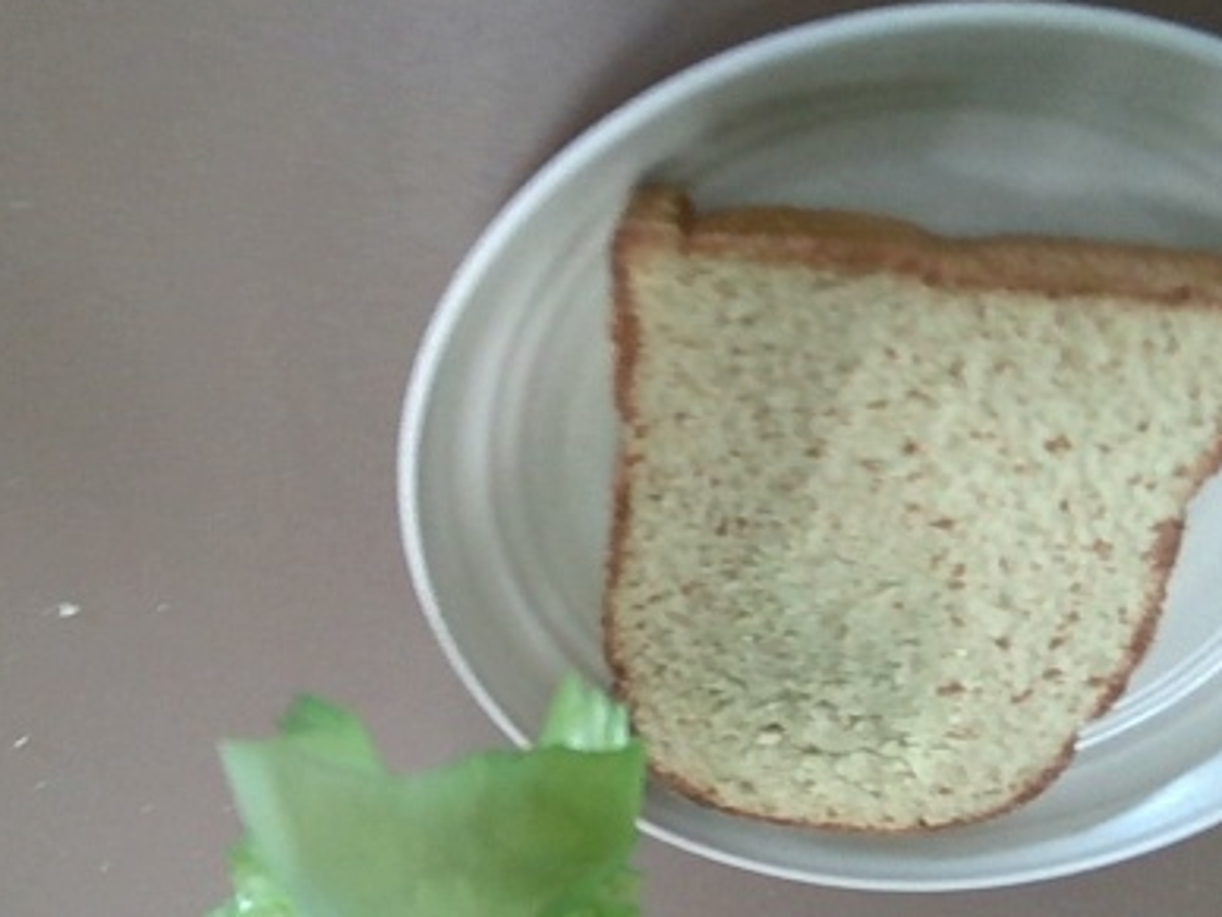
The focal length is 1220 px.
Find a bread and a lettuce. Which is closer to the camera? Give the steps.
Bread: pixel (921, 455), depth ≈ 22.4 cm
Lettuce: pixel (407, 896), depth ≈ 17.6 cm
Compare the depths: 17.6 < 22.4
Answer: lettuce
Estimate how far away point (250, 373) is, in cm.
26.5
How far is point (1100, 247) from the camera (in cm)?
20.3
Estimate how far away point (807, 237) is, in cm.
20.4
